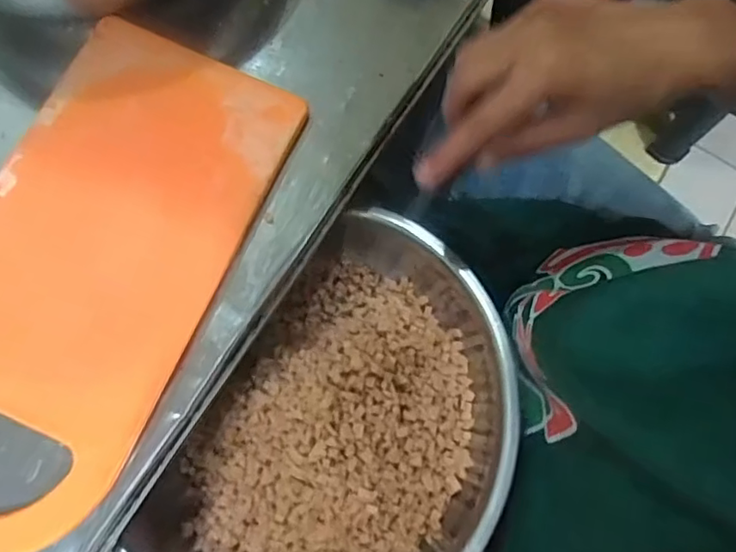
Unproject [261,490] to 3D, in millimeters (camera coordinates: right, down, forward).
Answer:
(-65, 129, 368)

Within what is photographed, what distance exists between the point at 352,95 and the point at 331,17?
0.057 m

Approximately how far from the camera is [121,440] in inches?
12.62

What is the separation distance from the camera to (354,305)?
0.427m

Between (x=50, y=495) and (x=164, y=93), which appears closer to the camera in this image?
(x=50, y=495)

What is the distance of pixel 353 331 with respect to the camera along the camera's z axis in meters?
0.403

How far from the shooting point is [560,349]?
264mm

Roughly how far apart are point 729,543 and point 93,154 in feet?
1.140

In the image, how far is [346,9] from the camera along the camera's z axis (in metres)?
0.376

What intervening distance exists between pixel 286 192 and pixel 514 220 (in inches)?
7.48

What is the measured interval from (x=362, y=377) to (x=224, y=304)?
0.327ft

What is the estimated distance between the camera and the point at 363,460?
370 mm

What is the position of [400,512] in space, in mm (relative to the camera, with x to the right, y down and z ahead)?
(20, 145, 375)

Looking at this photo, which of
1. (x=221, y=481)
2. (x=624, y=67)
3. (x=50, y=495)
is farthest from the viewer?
(x=221, y=481)

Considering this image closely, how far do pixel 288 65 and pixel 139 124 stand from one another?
10.0cm

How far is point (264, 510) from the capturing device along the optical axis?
0.368 metres

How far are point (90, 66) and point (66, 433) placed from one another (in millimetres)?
214

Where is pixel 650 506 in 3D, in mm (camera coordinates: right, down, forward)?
(104, 84, 223)

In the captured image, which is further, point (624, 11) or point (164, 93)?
point (164, 93)

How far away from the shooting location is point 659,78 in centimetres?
27.5

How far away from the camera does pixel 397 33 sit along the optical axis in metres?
0.381

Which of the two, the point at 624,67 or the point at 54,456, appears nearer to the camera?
the point at 624,67

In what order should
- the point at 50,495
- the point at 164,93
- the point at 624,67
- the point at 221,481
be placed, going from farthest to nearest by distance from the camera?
1. the point at 221,481
2. the point at 164,93
3. the point at 50,495
4. the point at 624,67
